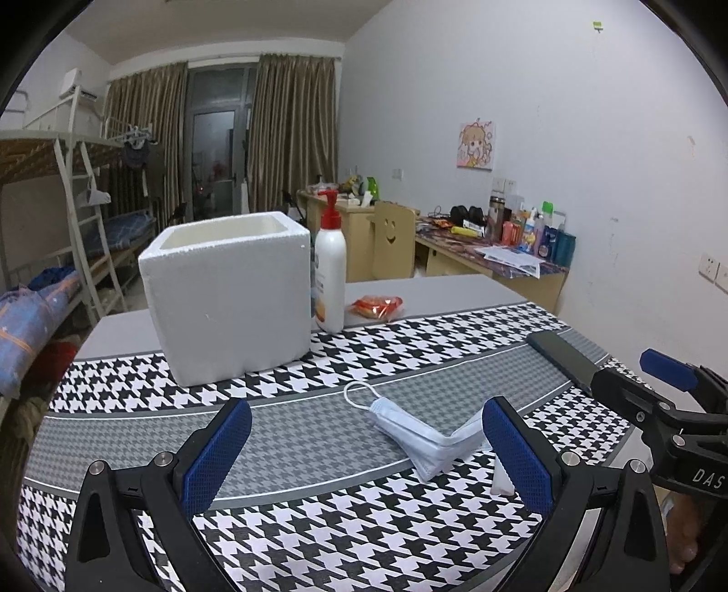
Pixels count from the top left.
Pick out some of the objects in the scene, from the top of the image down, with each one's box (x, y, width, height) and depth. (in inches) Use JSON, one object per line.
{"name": "brown curtain", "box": [248, 55, 89, 157], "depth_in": 119.6}
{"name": "cartoon girl picture", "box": [457, 118, 38, 52], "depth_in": 52.3}
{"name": "white pump bottle", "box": [314, 190, 32, 143], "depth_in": 13.7}
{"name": "yellow wooden chair", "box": [373, 202, 43, 78], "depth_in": 47.0}
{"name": "black headphones", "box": [450, 205, 35, 21], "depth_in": 51.7}
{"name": "white foam box", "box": [139, 212, 172, 174], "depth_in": 9.9}
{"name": "white paper sheet", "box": [475, 246, 66, 33], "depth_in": 34.7}
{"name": "red snack package", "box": [349, 296, 54, 26], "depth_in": 17.4}
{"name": "white face mask", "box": [344, 381, 148, 101], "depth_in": 7.6}

